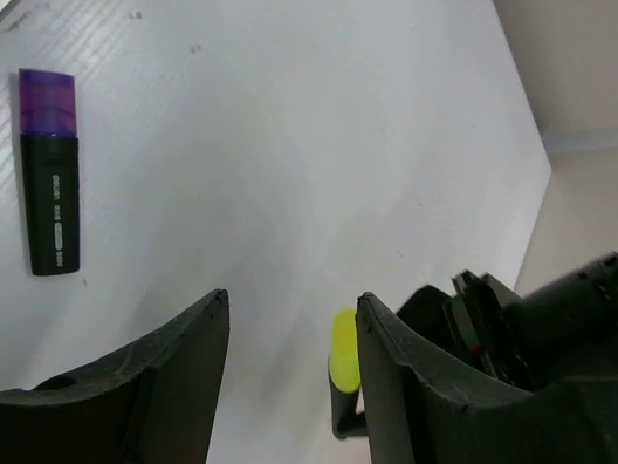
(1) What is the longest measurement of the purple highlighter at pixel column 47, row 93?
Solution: 10.3 centimeters
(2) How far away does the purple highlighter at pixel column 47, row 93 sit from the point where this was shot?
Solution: 22.8 centimeters
